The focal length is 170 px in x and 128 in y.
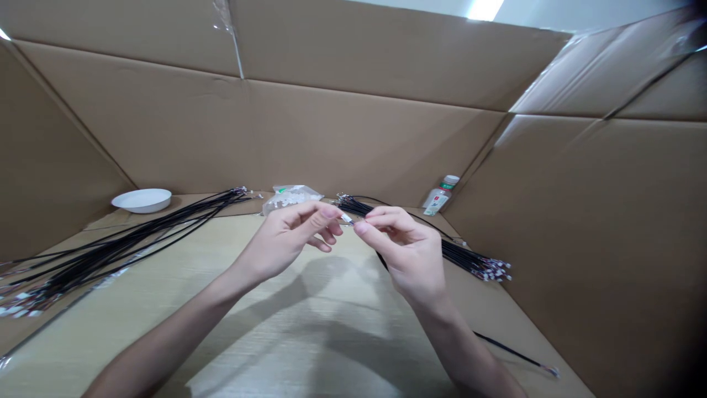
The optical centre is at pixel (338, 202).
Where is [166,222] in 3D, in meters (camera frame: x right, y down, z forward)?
(-0.471, 0.072, 0.477)

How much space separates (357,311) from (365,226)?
28.8 cm

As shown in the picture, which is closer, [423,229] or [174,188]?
[423,229]

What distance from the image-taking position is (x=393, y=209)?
0.20 meters

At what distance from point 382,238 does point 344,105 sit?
0.50m

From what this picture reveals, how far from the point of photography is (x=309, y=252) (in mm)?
446

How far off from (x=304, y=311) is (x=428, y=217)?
567mm

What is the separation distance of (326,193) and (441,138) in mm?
457

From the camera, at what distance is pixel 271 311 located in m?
0.32

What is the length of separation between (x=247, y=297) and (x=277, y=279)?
6.2 cm

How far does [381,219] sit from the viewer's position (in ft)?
0.58

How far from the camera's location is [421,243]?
16.8cm

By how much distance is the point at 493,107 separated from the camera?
46.8cm

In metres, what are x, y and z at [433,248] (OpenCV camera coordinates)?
(0.090, 0.057, 0.164)

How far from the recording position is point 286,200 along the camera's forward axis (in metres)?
0.64

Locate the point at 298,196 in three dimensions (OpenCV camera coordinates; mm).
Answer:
(-146, -33, 651)

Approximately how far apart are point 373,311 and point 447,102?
665mm

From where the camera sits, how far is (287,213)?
176 millimetres

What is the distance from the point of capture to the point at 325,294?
1.156 ft
